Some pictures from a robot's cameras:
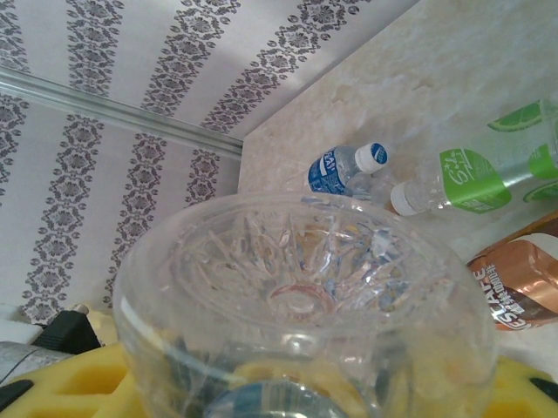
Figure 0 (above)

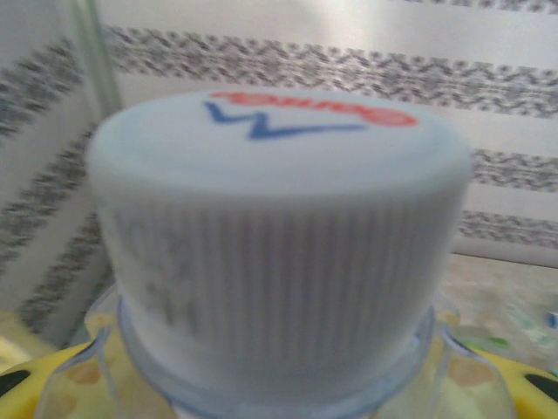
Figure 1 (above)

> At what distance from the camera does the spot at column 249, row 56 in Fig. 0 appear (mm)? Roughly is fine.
552 millimeters
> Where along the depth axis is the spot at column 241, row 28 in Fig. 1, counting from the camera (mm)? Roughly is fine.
490 millimeters
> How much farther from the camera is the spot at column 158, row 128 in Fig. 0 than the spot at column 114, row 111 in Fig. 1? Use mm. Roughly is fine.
189 millimeters
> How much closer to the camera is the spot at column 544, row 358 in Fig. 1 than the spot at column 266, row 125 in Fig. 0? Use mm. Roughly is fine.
194 millimeters
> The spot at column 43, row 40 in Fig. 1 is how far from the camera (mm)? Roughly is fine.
442 millimeters
